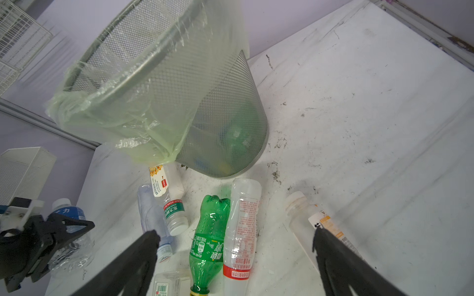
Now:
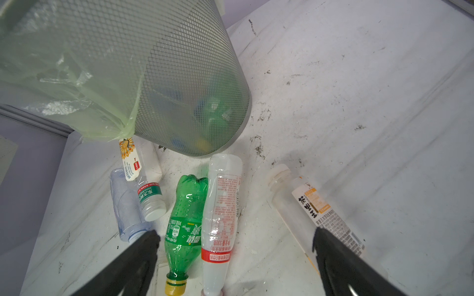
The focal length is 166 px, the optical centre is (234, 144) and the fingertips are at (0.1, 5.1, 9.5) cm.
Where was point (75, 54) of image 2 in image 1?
[152, 110]
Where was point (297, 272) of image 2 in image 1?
[312, 294]
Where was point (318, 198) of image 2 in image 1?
[332, 225]
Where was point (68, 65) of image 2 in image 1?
[146, 117]
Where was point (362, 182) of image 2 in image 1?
[373, 212]
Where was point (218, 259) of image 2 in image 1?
[239, 276]
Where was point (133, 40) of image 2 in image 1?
[190, 97]
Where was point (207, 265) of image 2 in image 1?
[228, 281]
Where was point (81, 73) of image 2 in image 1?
[152, 121]
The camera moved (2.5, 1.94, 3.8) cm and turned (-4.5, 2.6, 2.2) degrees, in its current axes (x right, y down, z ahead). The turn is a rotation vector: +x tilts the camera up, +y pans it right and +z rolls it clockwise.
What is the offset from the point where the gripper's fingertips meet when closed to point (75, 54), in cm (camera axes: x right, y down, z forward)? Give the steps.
Same point in image 1: (152, 110)
Lens distortion: small
Without the rotation = (152, 110) rotated by (4.5, -2.6, -2.2) degrees = (139, 99)
Disparity in x = 139 - 75 = 64 px
Pixels from centre = 139 - 234 = -95 px
Depth = (focal length * move right - pixels from centre * move ahead) / disparity = (166 * 2.5 - (-95) * 3.8) / 64 = (415 - (-361)) / 64 = 776 / 64 = 12.1 cm
Right of the camera ≈ -11.6 cm
Down from the camera ≈ -6.1 cm
From the fingertips = (right, down, depth) - fingertips = (-11.6, -6.1, 12.1) - (0.1, 5.1, 9.5) = (-11.7, -11.2, 2.6) cm
Would closing now pinch that exact spot? no
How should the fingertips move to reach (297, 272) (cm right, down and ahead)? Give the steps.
Same point in image 1: (312, 294)
Lens distortion: small
Without the rotation = (312, 294) rotated by (4.5, -2.6, -2.2) degrees = (303, 267)
Disparity in x = 303 - 297 = 6 px, too small to triangulate
Depth ≈ 22.0 cm
Right of the camera ≈ 8.3 cm
Down from the camera ≈ 15.9 cm
From the fingertips = (right, down, depth) - fingertips = (8.3, 15.9, 22.0) - (0.1, 5.1, 9.5) = (8.2, 10.8, 12.5) cm
Would closing now pinch that exact spot? no
